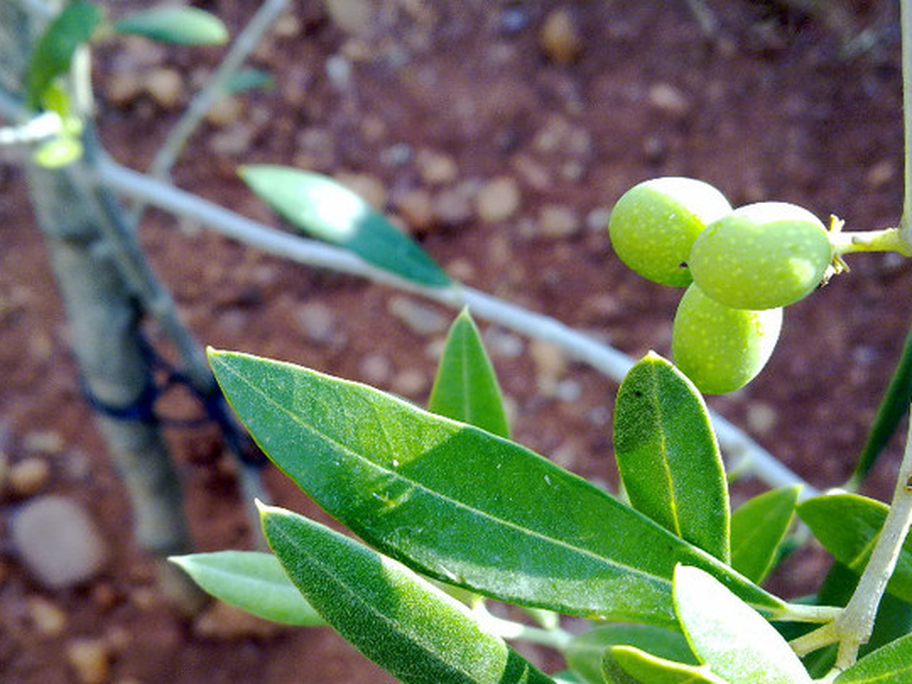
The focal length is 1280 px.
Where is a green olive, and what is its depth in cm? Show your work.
Location: (762, 255)
Opposite edges: (691, 269), (830, 244)
Apparent size = sqrt((830 - 691)^2 + (269 - 244)^2) = 141 px
Real size ≈ 1.5 cm
Distance = focal length * real size / apparent size = 1280 * 1.5 / 141 = 13.6 cm
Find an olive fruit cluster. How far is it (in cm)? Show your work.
Location: (720, 271)
Opposite edges: (644, 183), (777, 336)
Apparent size = sqrt((777 - 644)^2 + (336 - 183)^2) = 203 px
Real size ≈ 2.3 cm
Distance = focal length * real size / apparent size = 1280 * 2.3 / 203 = 14.5 cm
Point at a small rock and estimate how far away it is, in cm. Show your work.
Location: (58, 542)
Opposite edges: (22, 507), (93, 576)
Apparent size = sqrt((93 - 22)^2 + (576 - 507)^2) = 99 px
Real size ≈ 3.3 cm
Distance = focal length * real size / apparent size = 1280 * 3.3 / 99 = 42.7 cm
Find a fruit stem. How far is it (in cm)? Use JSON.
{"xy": [870, 242], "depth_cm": 13.4}
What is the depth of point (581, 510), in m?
0.159
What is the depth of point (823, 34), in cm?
50.6
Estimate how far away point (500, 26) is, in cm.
51.5
